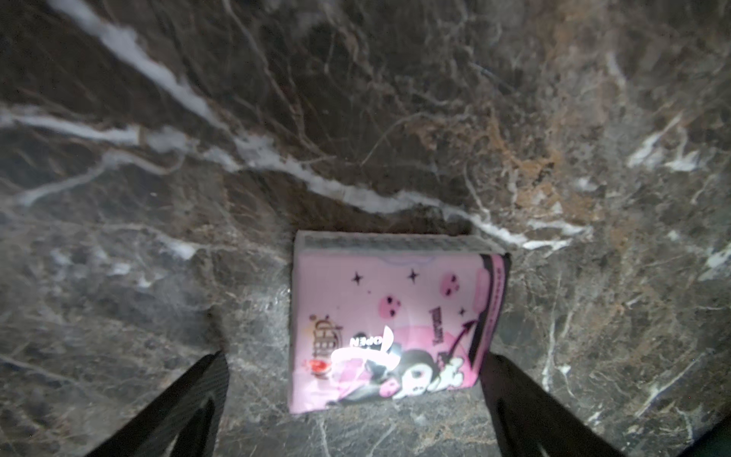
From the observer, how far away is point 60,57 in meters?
0.063

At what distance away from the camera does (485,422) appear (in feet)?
0.539

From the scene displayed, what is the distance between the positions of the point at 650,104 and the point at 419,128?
102 millimetres

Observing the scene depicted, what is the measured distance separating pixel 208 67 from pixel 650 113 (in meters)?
0.167

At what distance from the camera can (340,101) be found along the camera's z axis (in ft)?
0.263

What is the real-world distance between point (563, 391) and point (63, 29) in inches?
11.01

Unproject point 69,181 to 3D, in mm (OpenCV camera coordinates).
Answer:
(-82, -10, 72)

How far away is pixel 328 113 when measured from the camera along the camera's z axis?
81 millimetres

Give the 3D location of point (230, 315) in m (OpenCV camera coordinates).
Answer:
(-0.049, 0.034, 0.098)

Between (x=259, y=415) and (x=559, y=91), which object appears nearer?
(x=559, y=91)

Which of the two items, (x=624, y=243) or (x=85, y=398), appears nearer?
(x=85, y=398)

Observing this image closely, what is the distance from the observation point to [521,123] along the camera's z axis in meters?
0.096

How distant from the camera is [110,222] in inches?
3.07

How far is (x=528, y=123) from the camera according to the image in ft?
0.317

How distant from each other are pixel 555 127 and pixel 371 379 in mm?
111

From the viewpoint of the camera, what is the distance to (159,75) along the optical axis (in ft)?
0.224

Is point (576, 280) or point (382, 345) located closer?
point (382, 345)

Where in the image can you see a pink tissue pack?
(396, 317)
